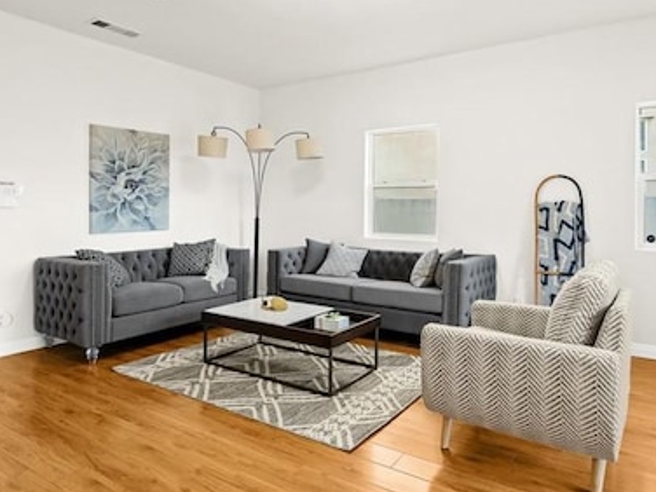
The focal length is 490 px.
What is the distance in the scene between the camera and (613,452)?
1.96 metres

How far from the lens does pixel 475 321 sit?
9.72 feet

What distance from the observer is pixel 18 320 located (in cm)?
447

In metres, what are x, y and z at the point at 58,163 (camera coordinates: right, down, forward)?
(-2.37, -0.76, 4.64)

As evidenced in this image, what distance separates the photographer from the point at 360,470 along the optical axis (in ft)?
7.75

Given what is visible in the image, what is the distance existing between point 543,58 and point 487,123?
0.76 meters

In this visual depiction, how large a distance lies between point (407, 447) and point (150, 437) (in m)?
1.35

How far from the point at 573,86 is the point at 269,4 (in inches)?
105

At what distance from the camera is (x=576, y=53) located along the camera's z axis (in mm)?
3944

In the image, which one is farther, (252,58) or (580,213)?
(252,58)

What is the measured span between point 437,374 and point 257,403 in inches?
48.9

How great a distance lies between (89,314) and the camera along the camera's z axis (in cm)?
406

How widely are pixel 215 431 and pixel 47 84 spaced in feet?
11.4

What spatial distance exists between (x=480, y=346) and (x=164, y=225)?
4.16 meters

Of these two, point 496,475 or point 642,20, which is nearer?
point 496,475

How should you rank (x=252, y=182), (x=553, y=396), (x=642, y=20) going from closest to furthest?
1. (x=553, y=396)
2. (x=642, y=20)
3. (x=252, y=182)

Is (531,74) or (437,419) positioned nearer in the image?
(437,419)

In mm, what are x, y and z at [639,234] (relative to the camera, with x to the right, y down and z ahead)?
(2585, -93, 3756)

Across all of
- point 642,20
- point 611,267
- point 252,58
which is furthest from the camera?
point 252,58

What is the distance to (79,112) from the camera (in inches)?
187

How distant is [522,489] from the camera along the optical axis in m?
2.12

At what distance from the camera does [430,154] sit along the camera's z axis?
5061mm

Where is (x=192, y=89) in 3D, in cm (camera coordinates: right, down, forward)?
(-150, -179, 566)
